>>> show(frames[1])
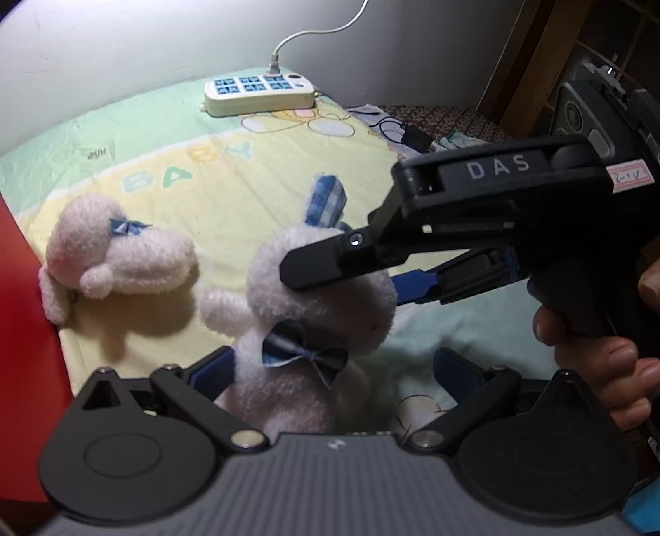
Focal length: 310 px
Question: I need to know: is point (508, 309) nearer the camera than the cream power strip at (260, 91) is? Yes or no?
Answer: Yes.

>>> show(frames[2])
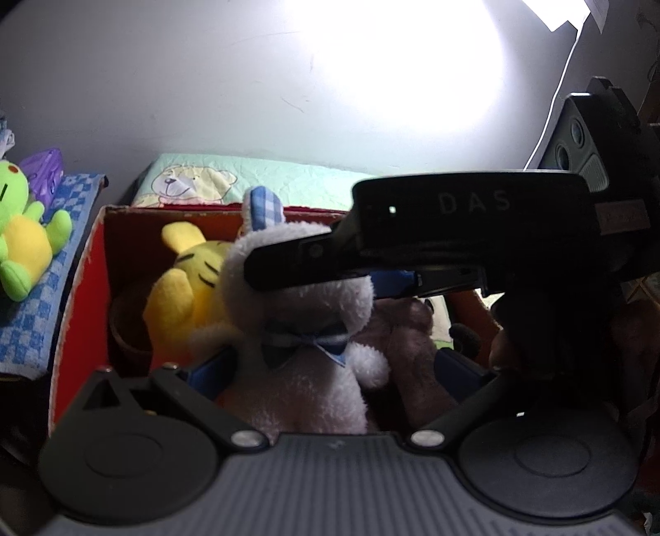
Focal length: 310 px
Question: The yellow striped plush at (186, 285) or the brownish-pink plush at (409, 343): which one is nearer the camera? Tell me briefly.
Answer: The yellow striped plush, I think.

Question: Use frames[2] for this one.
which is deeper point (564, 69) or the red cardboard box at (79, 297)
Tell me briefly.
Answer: Point (564, 69) is the more distant one.

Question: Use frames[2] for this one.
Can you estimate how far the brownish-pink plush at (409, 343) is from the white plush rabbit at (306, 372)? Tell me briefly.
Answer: approx 7.4 centimeters

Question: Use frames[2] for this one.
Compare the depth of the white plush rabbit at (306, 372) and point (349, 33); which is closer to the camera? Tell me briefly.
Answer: The nearer one is the white plush rabbit at (306, 372).

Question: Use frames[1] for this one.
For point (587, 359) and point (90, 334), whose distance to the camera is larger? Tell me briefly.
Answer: My answer is point (90, 334).

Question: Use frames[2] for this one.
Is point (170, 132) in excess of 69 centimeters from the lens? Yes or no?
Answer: No.

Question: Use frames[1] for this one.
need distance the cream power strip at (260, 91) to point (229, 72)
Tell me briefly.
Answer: My estimate is 21.1 centimeters.

